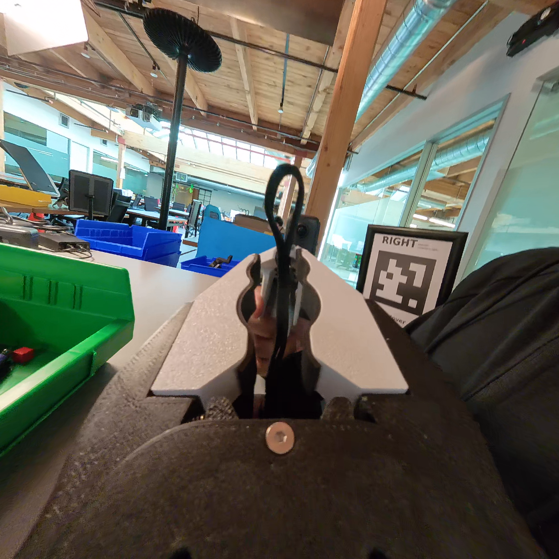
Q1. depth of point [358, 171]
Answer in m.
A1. 4.817 metres

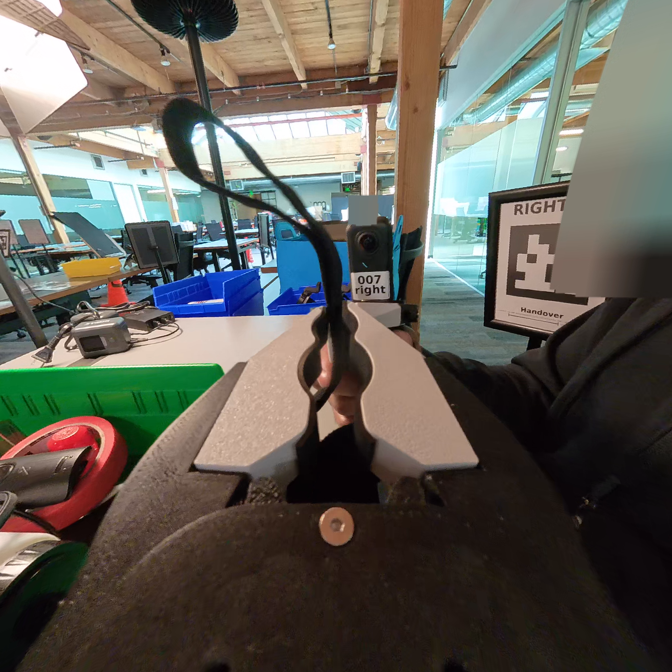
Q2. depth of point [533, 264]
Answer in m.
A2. 0.583 metres

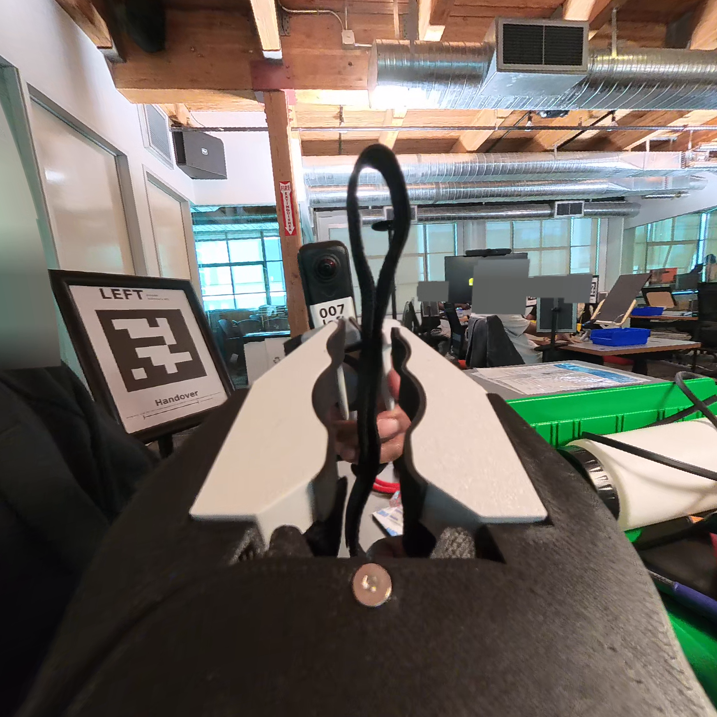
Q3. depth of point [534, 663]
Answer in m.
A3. 0.043 metres

